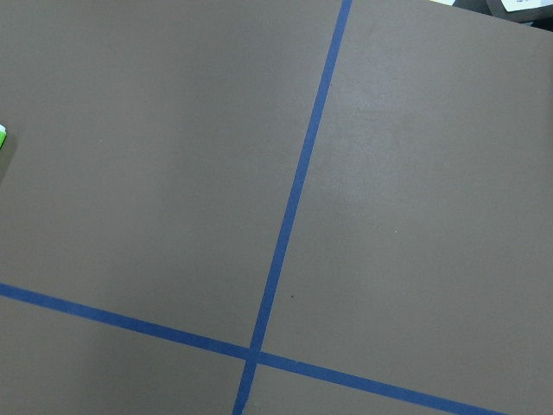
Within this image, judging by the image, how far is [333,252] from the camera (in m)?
0.372

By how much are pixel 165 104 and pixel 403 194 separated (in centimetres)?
25.1

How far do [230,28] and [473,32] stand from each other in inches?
10.39

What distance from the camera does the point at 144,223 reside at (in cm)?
36.9

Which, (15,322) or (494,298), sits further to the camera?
(494,298)

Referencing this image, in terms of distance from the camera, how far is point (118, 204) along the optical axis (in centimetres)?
37.1

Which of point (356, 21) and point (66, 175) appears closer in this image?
point (66, 175)

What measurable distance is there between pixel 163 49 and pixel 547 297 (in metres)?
0.447

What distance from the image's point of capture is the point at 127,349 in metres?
0.343

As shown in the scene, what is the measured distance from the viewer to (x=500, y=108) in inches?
16.33

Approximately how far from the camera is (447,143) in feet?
1.321

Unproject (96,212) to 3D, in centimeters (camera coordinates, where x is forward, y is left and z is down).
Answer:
(36.9, 16.7, 0.6)

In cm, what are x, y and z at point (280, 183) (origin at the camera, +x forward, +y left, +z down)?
(38.4, -0.4, -2.2)

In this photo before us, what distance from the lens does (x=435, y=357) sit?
35.5cm

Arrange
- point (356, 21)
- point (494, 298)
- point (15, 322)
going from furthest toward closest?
point (356, 21) > point (494, 298) > point (15, 322)

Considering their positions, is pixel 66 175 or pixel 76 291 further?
pixel 66 175

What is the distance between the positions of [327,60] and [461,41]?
0.150m

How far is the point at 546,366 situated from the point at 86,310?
1.357 ft

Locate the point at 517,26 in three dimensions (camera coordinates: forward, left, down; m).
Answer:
(0.439, -0.266, -0.199)

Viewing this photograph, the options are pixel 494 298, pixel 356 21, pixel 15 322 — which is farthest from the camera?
pixel 356 21

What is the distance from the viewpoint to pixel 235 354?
34.7cm

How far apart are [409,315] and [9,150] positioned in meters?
0.404

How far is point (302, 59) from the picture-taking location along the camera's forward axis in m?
0.416
